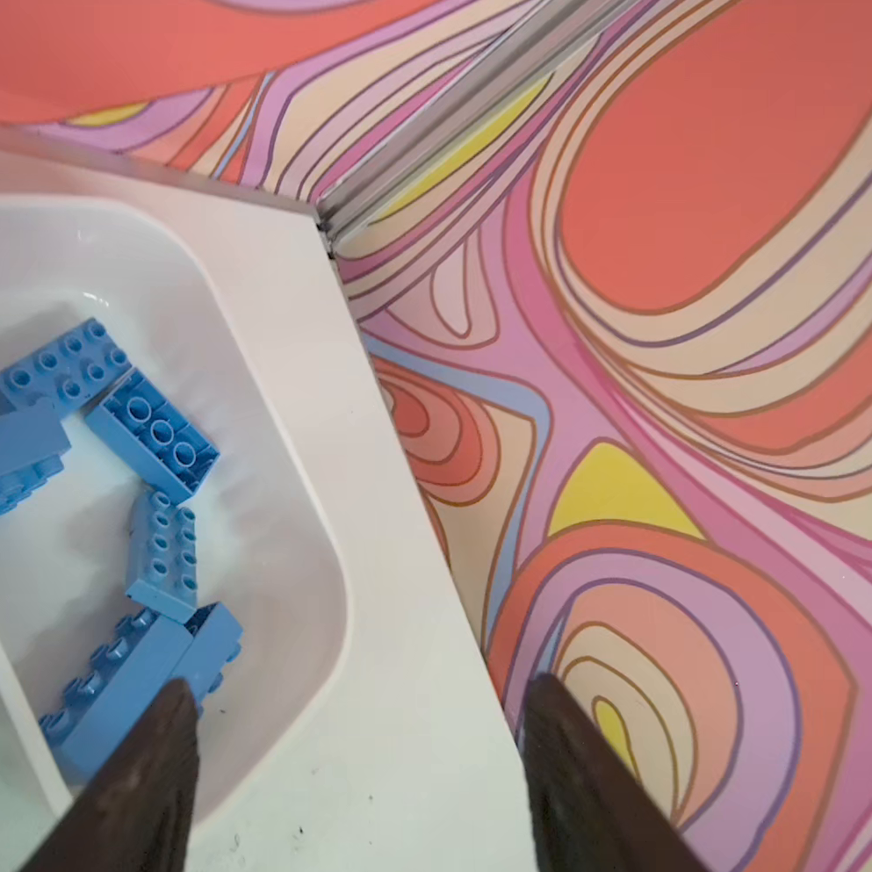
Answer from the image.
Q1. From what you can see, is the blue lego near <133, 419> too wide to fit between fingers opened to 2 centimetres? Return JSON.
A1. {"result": true}

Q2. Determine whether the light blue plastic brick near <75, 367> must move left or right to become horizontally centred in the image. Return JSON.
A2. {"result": "right"}

